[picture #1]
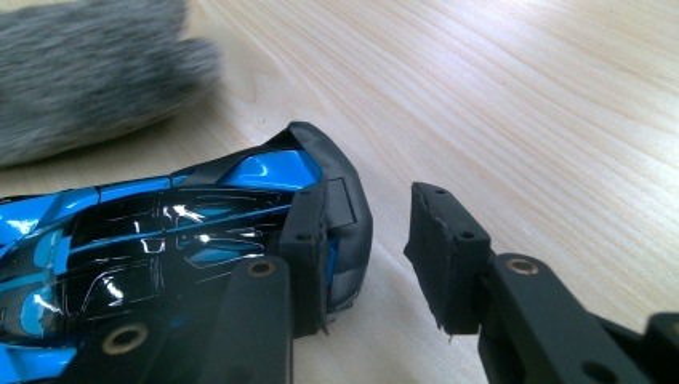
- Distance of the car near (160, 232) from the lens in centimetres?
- 9.1 centimetres
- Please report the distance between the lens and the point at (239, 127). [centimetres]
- 17.2 centimetres
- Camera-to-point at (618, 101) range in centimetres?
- 17.7 centimetres
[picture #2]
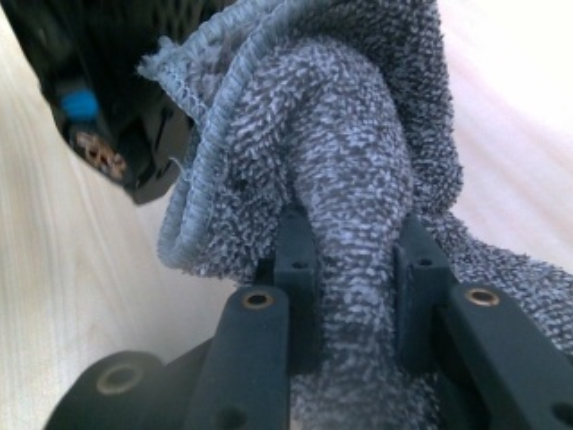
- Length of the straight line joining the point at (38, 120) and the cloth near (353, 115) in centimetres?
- 27.9 centimetres
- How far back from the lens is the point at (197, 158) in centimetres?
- 8.9 centimetres
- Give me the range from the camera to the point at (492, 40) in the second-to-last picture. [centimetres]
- 20.4 centimetres
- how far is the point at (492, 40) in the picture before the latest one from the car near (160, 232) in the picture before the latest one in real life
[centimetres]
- 20.4 centimetres
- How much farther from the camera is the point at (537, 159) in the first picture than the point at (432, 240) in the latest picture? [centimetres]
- 7.8 centimetres
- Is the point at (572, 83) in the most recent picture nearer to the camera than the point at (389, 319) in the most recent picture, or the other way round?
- The point at (389, 319) in the most recent picture
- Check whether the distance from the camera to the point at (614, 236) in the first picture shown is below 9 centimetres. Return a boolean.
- False
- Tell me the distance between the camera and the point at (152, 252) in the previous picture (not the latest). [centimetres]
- 8.9 centimetres
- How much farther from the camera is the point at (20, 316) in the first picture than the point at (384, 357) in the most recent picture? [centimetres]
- 2.7 centimetres
